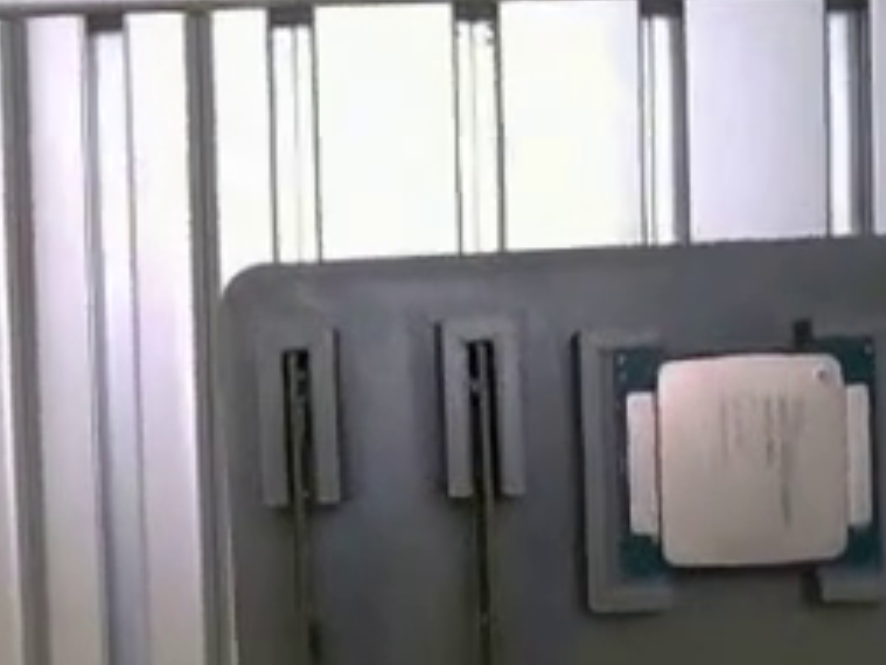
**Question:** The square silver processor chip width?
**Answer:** Maybe 38 millimetres.

